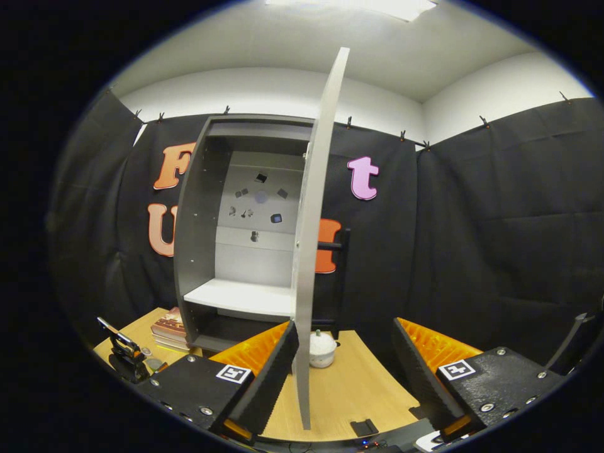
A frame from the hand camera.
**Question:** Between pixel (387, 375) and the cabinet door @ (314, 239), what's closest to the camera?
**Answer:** cabinet door @ (314, 239)

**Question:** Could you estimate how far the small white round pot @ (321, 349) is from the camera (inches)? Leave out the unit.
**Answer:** 25.1

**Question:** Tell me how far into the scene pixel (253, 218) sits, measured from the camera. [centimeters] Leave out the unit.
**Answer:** 83.7

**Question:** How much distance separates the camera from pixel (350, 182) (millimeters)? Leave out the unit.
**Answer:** 1061

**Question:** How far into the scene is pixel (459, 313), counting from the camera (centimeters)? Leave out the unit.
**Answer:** 70.0

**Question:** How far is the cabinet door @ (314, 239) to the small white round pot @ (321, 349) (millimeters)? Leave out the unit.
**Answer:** 685

